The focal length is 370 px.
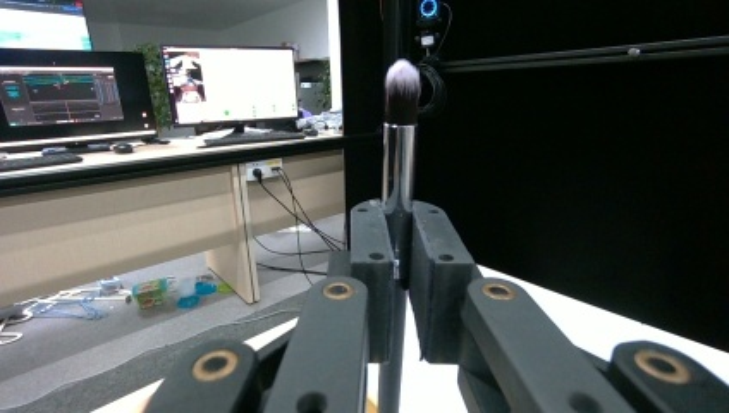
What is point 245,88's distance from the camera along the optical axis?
141.5 cm

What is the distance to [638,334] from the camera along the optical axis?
404 millimetres

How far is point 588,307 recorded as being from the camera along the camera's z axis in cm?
45.8

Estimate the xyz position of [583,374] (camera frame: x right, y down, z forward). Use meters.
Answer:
(0.029, 0.022, 0.049)

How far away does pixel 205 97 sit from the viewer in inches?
53.11

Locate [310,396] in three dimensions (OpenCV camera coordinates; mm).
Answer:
(-7, 25, 50)

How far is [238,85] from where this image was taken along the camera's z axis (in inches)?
55.12

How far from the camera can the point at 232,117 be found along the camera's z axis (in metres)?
1.41

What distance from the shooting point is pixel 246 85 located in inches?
55.76

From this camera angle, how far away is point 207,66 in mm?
1341

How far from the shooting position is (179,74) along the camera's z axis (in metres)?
1.30
